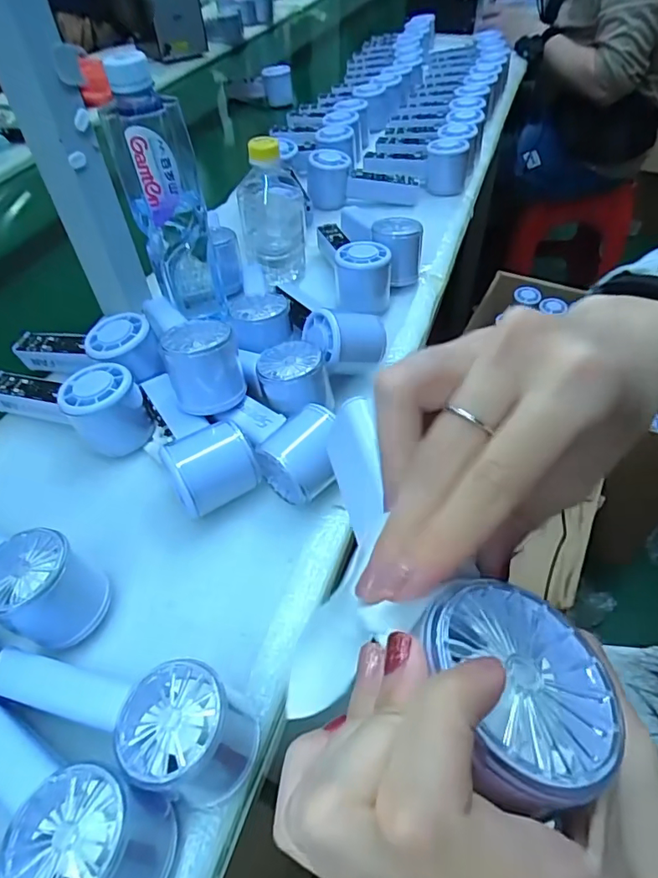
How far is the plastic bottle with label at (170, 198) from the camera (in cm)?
45.8
